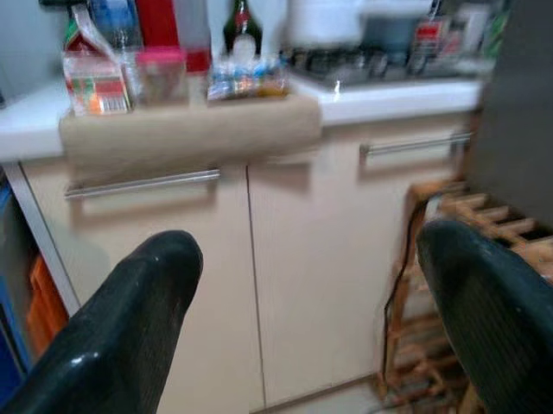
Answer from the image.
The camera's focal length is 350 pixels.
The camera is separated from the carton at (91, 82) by 0.436 meters.
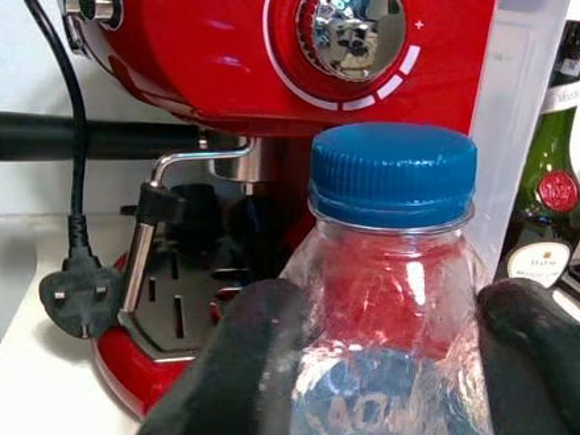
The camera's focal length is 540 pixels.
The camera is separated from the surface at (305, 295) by 0.103 meters.
